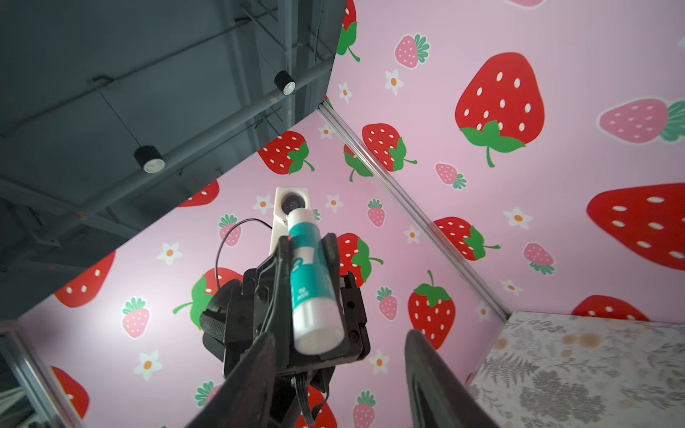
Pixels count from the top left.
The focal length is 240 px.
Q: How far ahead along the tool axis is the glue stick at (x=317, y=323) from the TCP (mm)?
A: ~6 mm
